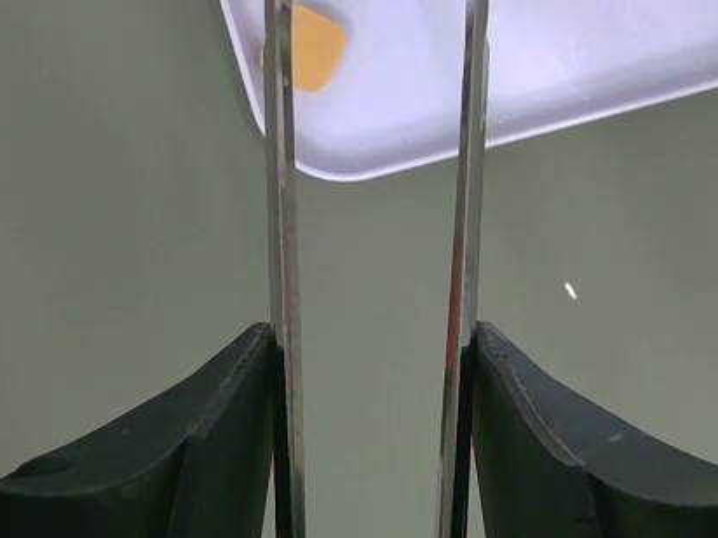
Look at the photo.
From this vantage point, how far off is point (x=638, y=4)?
approximately 252 mm
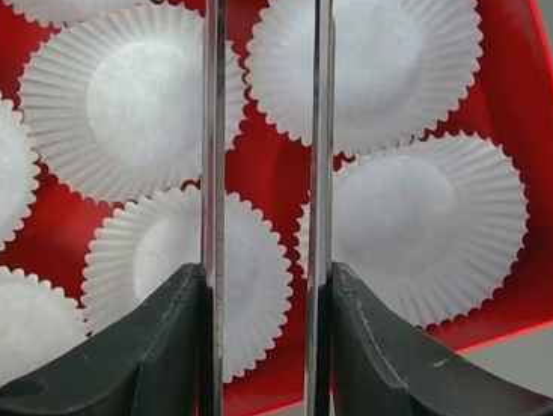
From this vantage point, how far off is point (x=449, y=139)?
approximately 200 mm
